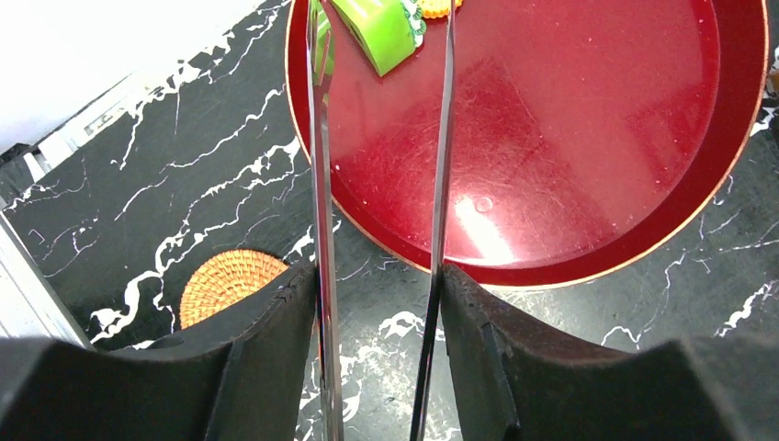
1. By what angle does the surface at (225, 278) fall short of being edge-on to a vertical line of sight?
87 degrees
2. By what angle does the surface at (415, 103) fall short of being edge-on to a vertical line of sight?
89 degrees
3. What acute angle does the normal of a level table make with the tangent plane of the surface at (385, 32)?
31 degrees
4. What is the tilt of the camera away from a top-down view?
3 degrees
